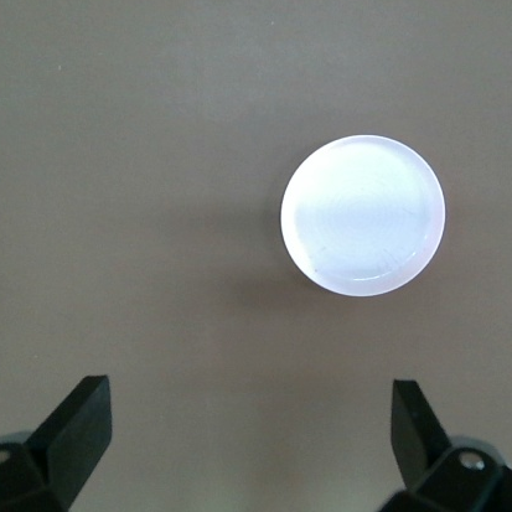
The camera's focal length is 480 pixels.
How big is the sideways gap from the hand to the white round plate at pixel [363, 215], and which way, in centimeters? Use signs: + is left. -10.3
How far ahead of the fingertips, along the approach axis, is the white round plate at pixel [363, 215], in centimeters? 39.1
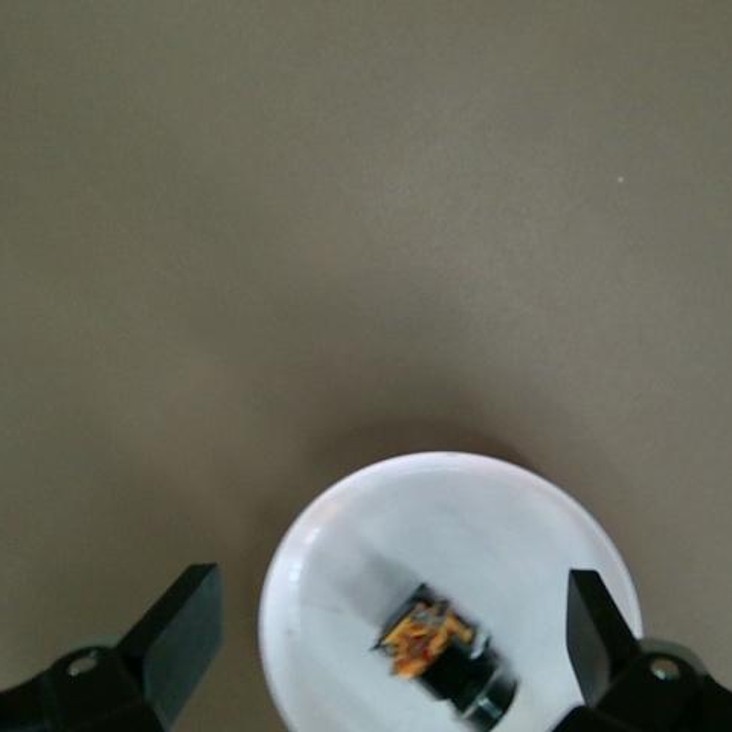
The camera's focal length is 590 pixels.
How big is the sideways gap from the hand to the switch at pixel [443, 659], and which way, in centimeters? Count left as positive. -1.4
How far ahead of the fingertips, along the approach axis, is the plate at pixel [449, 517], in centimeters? 12.5
